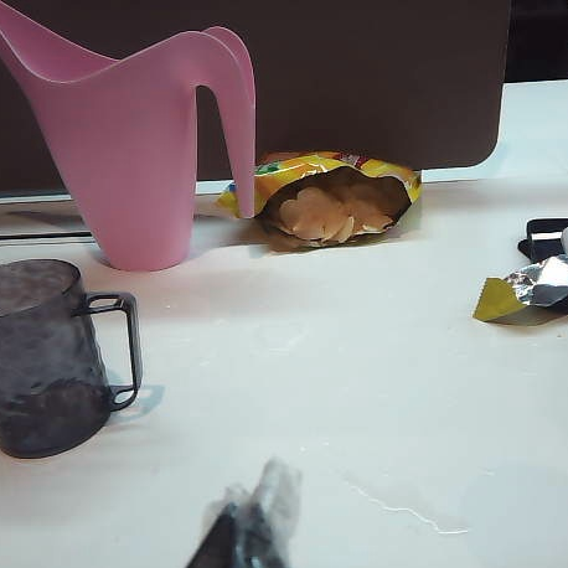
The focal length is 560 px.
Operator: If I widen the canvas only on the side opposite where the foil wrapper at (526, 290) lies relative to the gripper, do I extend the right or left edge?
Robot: left
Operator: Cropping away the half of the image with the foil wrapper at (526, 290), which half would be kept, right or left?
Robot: left
